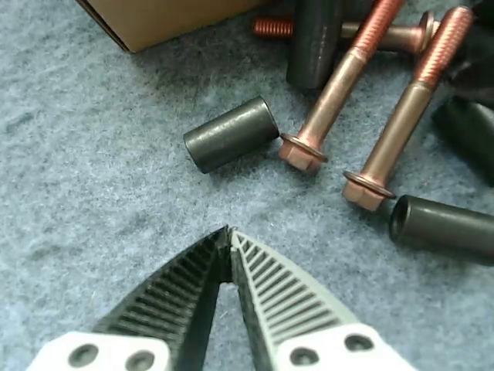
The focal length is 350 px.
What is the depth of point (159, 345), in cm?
7.4
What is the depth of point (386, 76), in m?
0.141
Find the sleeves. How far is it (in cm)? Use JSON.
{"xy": [230, 143], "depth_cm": 13.0}
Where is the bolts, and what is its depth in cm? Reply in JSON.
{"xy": [339, 80], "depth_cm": 12.7}
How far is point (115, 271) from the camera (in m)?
0.144
